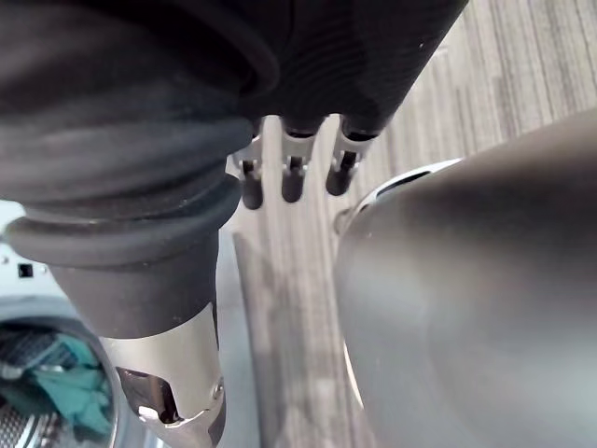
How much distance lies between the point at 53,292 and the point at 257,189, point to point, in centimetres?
32.2 cm
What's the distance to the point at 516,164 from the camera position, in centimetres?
10.7 cm
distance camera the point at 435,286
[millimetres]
105 mm
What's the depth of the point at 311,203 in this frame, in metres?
0.638 m
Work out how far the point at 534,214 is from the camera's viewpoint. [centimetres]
12.1 cm
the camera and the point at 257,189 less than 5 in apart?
No
